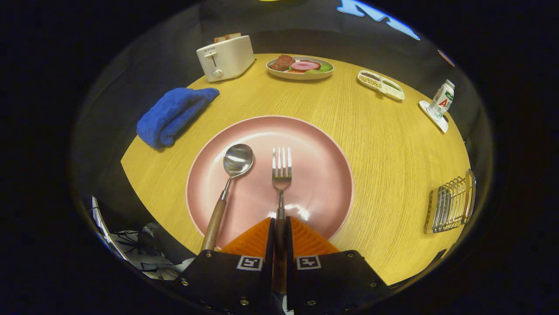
1. Please give distance of the wooden-handled steel spoon at pixel 231,175 from the round pink plate at pixel 323,175. In mm, please.
118 mm.
2. Can you tell how far the steel fork at pixel 281,168 is from the camera? In mm, please.
181 mm.
3. Who's farther from the camera here, the spot at pixel 232,77 or the wooden-handled steel spoon at pixel 231,175?
The spot at pixel 232,77.
